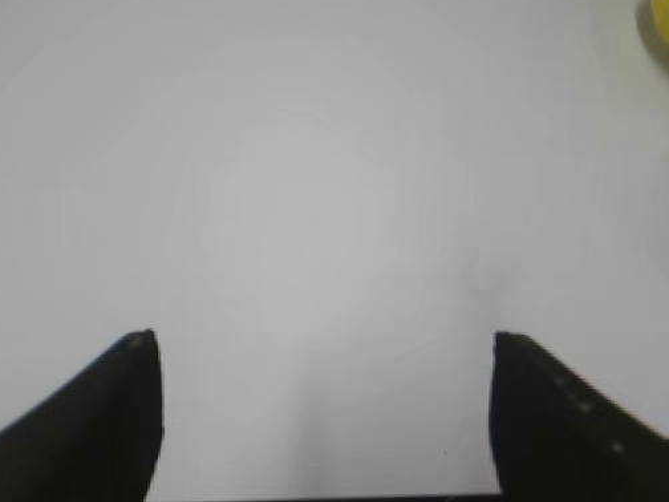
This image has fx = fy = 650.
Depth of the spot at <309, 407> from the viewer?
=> About 30.5 centimetres.
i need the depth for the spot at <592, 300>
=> About 30.7 centimetres.
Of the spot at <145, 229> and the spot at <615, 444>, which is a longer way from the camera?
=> The spot at <145, 229>.
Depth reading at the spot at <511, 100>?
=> About 33.1 centimetres.
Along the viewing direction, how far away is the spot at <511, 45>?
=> About 33.6 centimetres.
